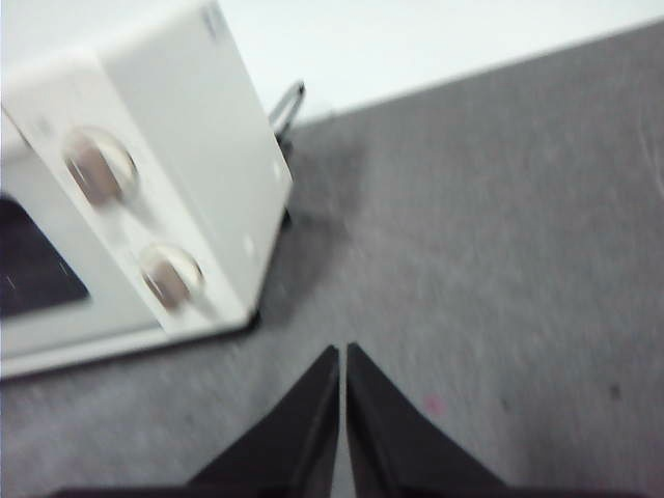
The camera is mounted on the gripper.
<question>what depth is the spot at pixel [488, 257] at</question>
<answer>around 13.2 inches</answer>
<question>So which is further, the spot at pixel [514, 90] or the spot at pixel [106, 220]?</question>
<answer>the spot at pixel [514, 90]</answer>
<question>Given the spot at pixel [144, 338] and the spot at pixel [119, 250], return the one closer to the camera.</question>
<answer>the spot at pixel [119, 250]</answer>
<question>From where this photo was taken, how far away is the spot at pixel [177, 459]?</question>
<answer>around 10.9 inches</answer>
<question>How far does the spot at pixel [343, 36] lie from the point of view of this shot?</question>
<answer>around 24.8 inches</answer>
